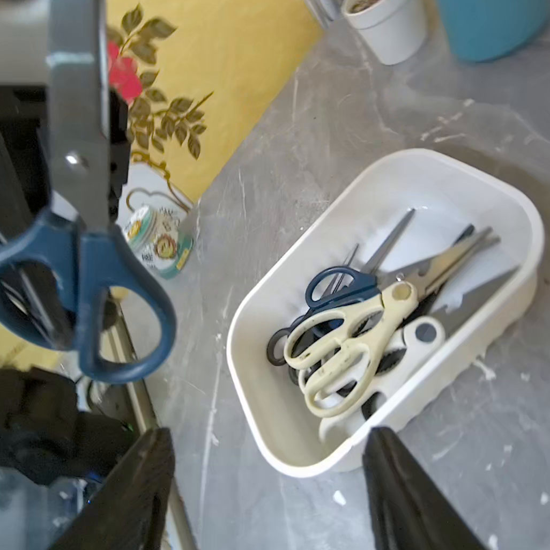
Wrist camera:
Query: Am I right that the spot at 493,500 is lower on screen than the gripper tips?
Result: yes
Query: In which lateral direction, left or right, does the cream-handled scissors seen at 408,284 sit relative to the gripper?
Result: right
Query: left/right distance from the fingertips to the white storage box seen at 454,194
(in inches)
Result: right: 6.4 in
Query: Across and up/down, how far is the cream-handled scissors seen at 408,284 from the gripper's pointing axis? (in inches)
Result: right: 4.5 in, then down: 2.9 in
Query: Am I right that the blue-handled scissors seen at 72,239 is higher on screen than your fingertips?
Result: yes
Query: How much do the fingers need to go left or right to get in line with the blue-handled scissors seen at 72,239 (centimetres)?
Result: left: 5.4 cm
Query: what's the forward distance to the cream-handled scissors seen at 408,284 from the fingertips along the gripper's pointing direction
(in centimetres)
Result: 18.8 cm
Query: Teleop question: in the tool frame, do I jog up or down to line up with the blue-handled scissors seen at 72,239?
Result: up
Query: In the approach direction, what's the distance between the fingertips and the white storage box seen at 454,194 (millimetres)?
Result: 237 mm
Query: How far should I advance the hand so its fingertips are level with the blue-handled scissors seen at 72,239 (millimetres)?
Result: 26 mm
